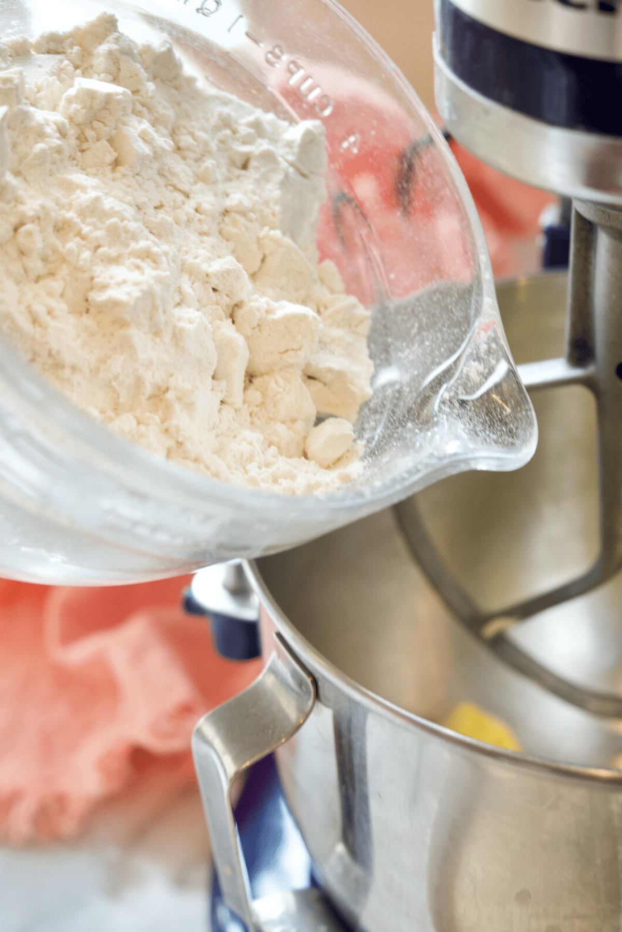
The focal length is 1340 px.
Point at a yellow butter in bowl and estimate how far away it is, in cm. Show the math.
Position in the image: (482, 726)
Opposite edges: (451, 712), (521, 747)
Size in pixels = sqrt((521 - 451)**2 + (747 - 712)**2) = 78 px
Physical size ~ 3.7 cm
Distance = focal length * physical size / size in pixels = 1340 * 3.7 / 78 = 63.6 cm
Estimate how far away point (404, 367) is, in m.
0.513
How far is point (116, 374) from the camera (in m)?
0.444
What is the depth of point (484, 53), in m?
0.417
